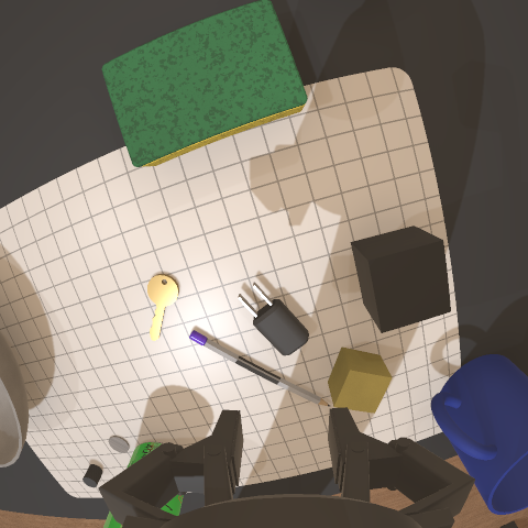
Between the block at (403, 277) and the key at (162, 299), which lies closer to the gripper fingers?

block

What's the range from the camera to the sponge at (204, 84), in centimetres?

17.1

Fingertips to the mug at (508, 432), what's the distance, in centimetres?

16.4

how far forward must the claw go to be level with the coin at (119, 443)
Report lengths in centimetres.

11.6

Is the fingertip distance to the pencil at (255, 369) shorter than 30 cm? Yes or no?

yes

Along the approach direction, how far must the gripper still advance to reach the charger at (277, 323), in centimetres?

10.4

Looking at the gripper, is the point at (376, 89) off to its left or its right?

right

